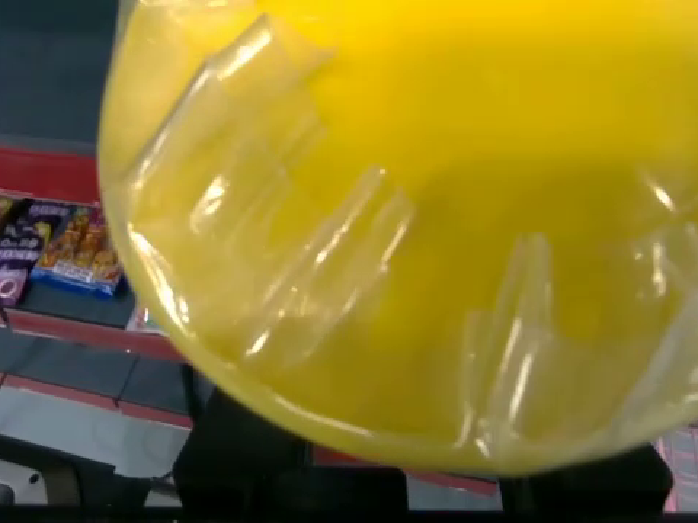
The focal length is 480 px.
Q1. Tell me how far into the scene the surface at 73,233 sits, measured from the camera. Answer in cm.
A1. 82.2 cm.

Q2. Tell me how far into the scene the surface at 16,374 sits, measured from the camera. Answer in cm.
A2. 118.2 cm.

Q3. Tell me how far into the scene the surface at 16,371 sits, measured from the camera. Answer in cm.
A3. 118.4 cm.

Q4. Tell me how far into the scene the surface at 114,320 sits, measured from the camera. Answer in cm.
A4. 76.2 cm.

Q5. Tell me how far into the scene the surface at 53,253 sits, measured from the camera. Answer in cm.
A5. 80.7 cm.

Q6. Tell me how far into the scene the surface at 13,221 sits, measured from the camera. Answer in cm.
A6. 87.7 cm.

